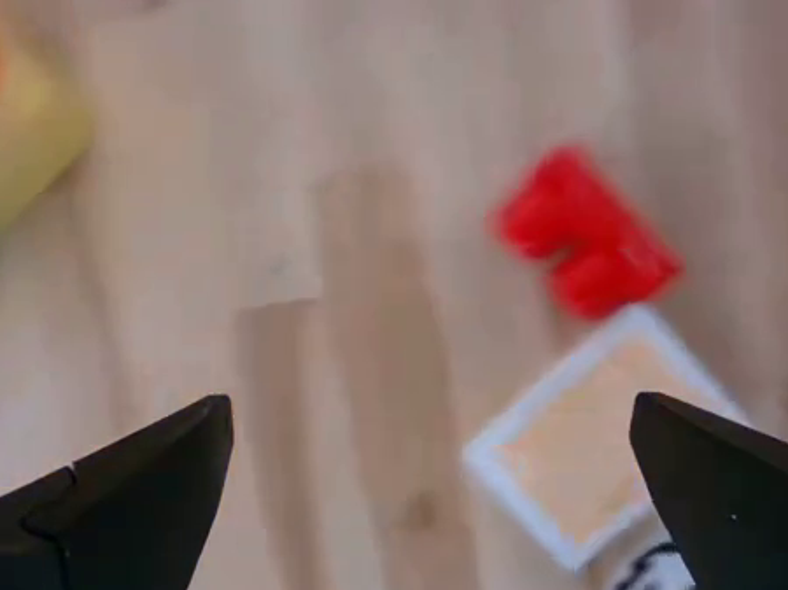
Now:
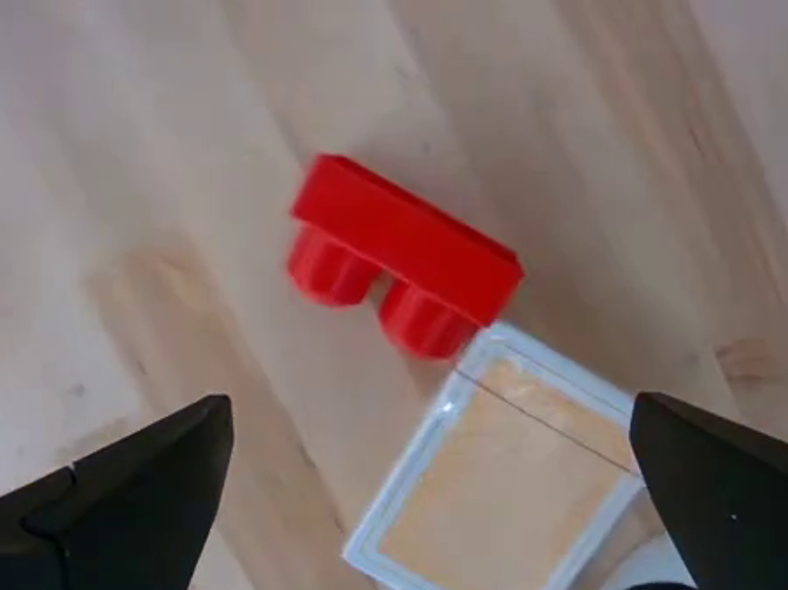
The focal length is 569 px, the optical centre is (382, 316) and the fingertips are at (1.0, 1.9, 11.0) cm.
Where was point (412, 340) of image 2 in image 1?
[576, 296]
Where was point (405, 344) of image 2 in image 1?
[569, 297]
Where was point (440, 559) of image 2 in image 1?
[536, 476]
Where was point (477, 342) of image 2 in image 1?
[619, 316]
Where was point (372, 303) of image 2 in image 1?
[550, 261]
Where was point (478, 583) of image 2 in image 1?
[558, 505]
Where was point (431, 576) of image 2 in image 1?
[525, 487]
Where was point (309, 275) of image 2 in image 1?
[512, 226]
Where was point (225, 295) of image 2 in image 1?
[423, 226]
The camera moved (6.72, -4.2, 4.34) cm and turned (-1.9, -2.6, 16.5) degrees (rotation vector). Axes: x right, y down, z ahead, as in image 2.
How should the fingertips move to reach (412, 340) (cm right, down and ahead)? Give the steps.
In image 1: (576, 296)
Lens distortion: small
With the camera's turn undone = (576, 296) rotated by (1.9, 2.6, -16.5) degrees = (589, 218)
Parallax in x = 589 - 412 = 177 px
Pixels from centre = 589 - 382 = 207 px
Depth = (focal length * move right - pixels from centre * move ahead) / parallax = (569 * 6.72 - 207 * 4.34) / 177 = (3823.68 - 898.38) / 177 = 2925.3 / 177 = 16.5 cm
Right of the camera = (x - centre x) * depth / focal length = (412 - 382) * 16.5 / 569 = 0.9 cm
Down from the camera = (y - centre y) * depth / focal length = (340 - 316) * 16.5 / 569 = 0.7 cm
From the fingertips = (right, down, depth) - fingertips = (0.9, 0.7, 16.5) - (1.0, 1.9, 11.0) = (-0.1, -1.2, 5.5) cm
If I closed now, would that point be between the fingertips? no
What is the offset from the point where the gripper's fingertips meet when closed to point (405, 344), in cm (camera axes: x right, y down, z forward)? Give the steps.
In image 1: (569, 297)
Lens distortion: small
With the camera's turn undone = (569, 297) rotated by (1.9, 2.6, -16.5) degrees = (582, 221)
Parallax in x = 582 - 405 = 177 px
Pixels from centre = 582 - 382 = 200 px
Depth = (focal length * move right - pixels from centre * move ahead) / parallax = (569 * 6.72 - 200 * 4.34) / 177 = (3823.68 - 868) / 177 = 2955.68 / 177 = 16.7 cm
Right of the camera = (x - centre x) * depth / focal length = (405 - 382) * 16.7 / 569 = 0.7 cm
Down from the camera = (y - centre y) * depth / focal length = (344 - 316) * 16.7 / 569 = 0.8 cm
From the fingertips = (right, down, depth) - fingertips = (0.7, 0.8, 16.7) - (1.0, 1.9, 11.0) = (-0.3, -1.1, 5.7) cm
If I closed now, would that point be between the fingertips? no
